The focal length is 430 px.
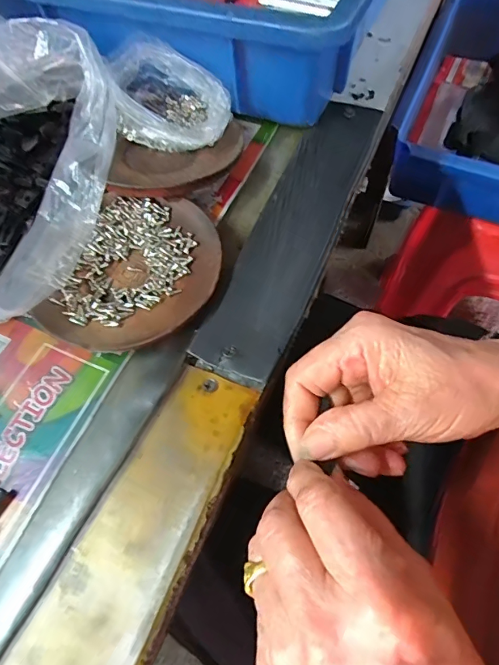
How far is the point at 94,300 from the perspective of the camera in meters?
0.26

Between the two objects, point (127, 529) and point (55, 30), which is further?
point (55, 30)

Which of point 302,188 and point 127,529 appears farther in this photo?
point 302,188

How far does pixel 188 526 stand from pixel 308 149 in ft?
0.82

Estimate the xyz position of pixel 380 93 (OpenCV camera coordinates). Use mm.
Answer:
(105, -191, 348)

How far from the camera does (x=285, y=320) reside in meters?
0.25

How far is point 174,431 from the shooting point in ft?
0.75

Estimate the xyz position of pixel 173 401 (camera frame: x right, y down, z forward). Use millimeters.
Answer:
(-42, 38, 237)

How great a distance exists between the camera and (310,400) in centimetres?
21.6

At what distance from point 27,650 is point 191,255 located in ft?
0.70

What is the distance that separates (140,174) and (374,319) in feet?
0.60

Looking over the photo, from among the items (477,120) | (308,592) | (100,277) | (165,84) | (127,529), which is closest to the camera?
(308,592)

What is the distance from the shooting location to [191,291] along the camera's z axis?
0.25 meters

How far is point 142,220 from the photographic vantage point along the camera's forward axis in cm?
28.1

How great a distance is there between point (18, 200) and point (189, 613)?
33.1cm

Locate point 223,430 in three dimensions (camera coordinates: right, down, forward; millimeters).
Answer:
(-14, 52, 230)

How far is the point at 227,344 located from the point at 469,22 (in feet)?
1.80

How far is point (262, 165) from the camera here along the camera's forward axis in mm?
312

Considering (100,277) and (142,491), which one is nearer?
(142,491)

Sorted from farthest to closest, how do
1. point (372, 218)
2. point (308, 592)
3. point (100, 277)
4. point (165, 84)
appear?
1. point (372, 218)
2. point (165, 84)
3. point (100, 277)
4. point (308, 592)

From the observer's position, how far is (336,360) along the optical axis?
21.1 cm

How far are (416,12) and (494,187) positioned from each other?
179 millimetres

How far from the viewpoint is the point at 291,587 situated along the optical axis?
0.508ft
